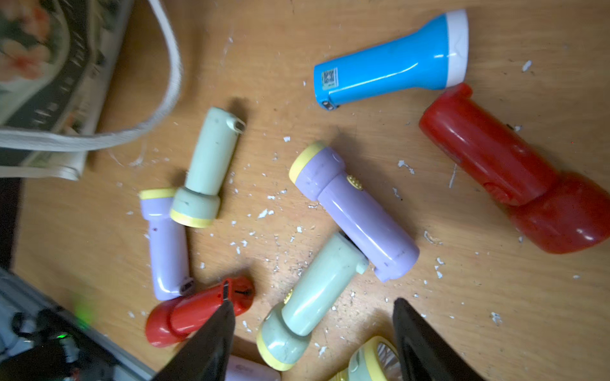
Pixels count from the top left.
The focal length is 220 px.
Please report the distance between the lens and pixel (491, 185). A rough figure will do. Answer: Maybe 6 inches.
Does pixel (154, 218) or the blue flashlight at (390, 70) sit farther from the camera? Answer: I'd go with pixel (154, 218).
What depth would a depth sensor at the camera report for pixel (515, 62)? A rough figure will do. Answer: 7 inches from the camera.
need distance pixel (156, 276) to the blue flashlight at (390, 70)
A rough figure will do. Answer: Roughly 12 inches.
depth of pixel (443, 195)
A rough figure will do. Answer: It's 7 inches away.
